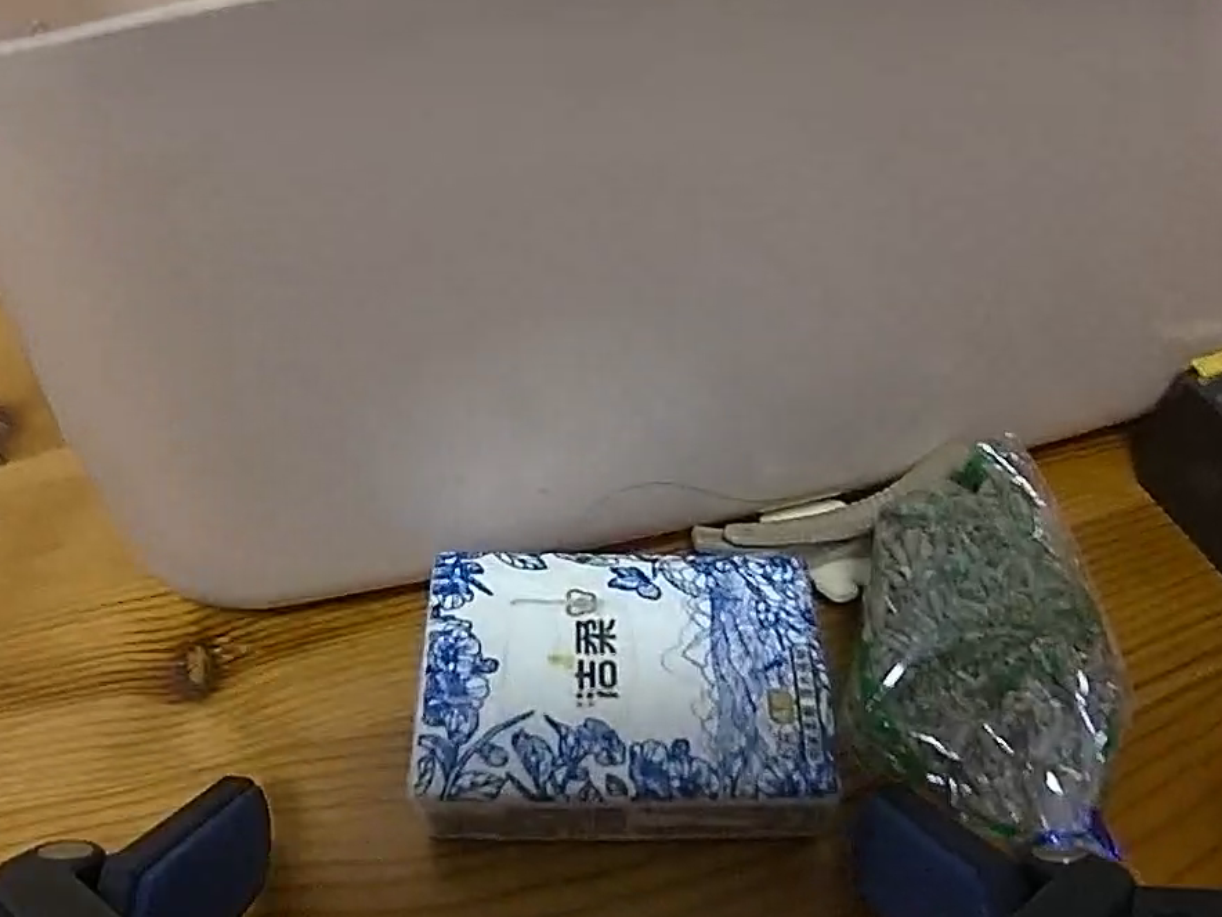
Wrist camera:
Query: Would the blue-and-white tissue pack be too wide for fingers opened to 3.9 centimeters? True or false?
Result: true
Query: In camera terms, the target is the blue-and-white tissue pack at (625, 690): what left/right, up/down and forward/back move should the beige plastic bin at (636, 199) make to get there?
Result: 0.0 centimeters left / 6.8 centimeters down / 2.3 centimeters forward
